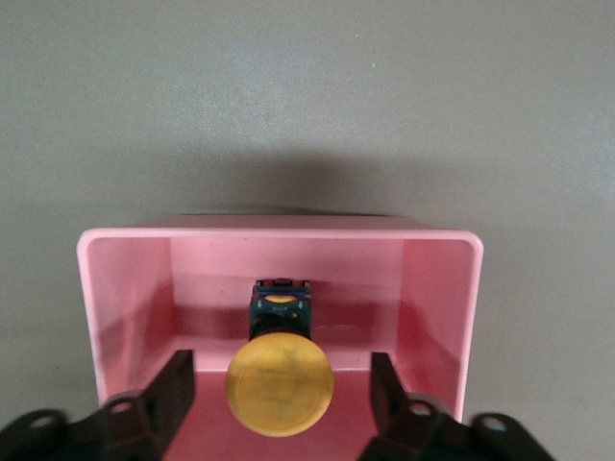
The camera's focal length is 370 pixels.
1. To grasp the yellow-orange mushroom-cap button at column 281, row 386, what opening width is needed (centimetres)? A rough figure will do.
4 cm
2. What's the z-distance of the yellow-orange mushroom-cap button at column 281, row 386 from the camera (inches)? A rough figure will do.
5 in
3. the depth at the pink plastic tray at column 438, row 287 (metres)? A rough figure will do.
0.17 m
